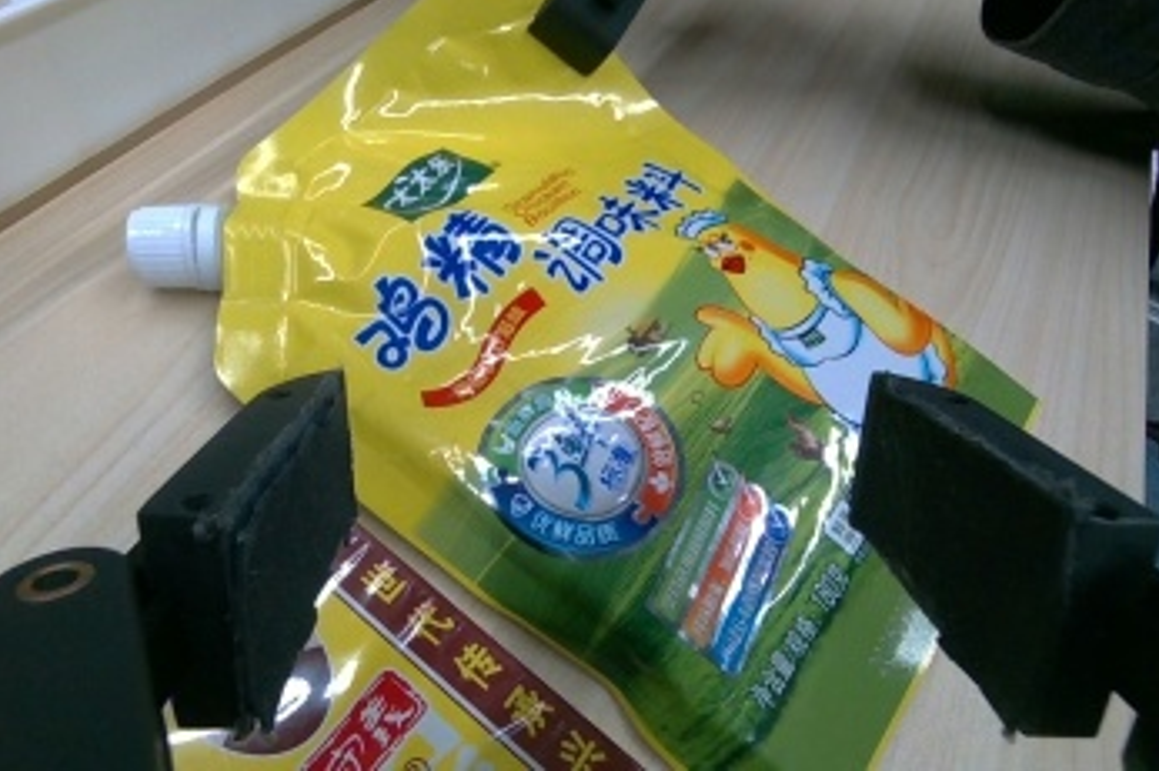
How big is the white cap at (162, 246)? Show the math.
True size ≈ 2.0 cm
Edge pixels: (128, 246), (218, 246)
Apparent size = 218 - 128 = 90 px
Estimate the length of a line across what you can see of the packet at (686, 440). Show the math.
True size ≈ 20.3 cm
Edge pixels: (307, 107), (926, 652)
Apparent size = sqrt((926 - 307)^2 + (652 - 107)^2) = 825 px
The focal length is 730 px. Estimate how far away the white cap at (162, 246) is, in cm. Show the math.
Distance from the camera = focal length * true size / apparent size = 730 * 2.0 / 90 = 16.2 cm
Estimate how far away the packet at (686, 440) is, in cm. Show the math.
Distance from the camera = focal length * true size / apparent size = 730 * 20.3 / 825 = 18.0 cm
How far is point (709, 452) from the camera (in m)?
0.155
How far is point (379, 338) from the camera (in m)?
0.169
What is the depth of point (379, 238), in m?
0.181
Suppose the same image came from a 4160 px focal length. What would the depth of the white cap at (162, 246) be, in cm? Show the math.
Distance from the camera = focal length * true size / apparent size = 4160 * 2.0 / 90 = 92.4 cm
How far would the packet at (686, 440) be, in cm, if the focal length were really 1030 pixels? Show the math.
Distance from the camera = focal length * true size / apparent size = 1030 * 20.3 / 825 = 25.3 cm
